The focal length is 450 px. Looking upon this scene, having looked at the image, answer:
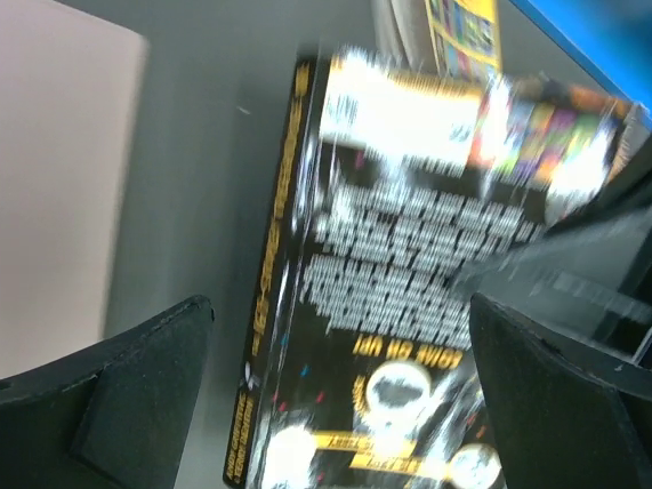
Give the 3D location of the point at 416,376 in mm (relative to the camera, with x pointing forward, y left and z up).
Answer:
(208, -43, -62)

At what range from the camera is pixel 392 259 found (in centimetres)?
19.3

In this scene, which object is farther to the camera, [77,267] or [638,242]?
[77,267]

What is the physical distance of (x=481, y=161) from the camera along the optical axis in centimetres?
18.8

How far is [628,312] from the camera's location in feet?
0.594

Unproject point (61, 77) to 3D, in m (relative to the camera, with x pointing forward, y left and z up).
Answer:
(0.203, 0.120, 0.076)

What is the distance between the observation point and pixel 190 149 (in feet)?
0.775

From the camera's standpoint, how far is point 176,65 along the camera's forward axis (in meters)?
0.234

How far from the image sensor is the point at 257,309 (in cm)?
19.9

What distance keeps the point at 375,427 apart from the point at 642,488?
0.162 m

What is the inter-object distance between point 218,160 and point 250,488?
0.166 metres

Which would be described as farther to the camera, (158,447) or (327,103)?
(327,103)

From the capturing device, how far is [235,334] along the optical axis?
248 millimetres

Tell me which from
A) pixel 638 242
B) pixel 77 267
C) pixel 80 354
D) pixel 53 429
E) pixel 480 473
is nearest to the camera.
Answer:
pixel 53 429

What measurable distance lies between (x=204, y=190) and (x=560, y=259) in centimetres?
17.6

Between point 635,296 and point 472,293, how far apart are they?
0.216ft

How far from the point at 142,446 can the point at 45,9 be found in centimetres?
20.1

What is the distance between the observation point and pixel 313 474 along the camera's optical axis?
215 millimetres

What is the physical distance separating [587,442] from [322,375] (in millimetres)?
138

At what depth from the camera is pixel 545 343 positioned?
9.8 cm

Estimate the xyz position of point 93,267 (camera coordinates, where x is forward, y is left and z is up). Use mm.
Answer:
(202, 105, -11)

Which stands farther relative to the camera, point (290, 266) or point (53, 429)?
point (290, 266)

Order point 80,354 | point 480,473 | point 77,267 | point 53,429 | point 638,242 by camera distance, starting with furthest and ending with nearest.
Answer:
point 480,473 > point 77,267 > point 638,242 > point 80,354 > point 53,429
